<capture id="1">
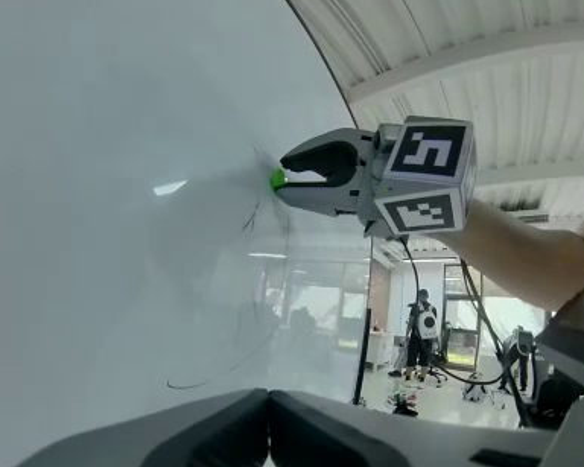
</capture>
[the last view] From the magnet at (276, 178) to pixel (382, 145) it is 129 mm.
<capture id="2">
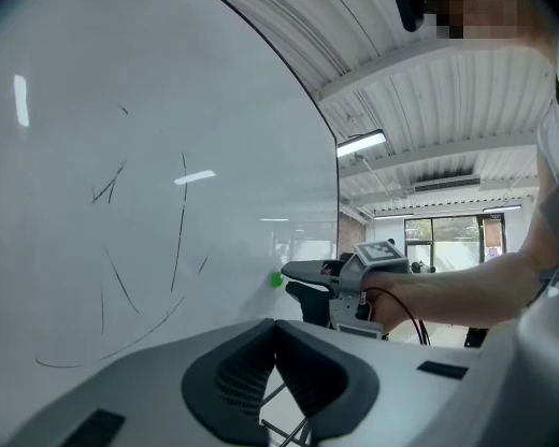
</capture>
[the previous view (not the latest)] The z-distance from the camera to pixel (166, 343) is 151 mm.
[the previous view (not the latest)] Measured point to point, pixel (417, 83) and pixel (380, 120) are 644 mm apart.
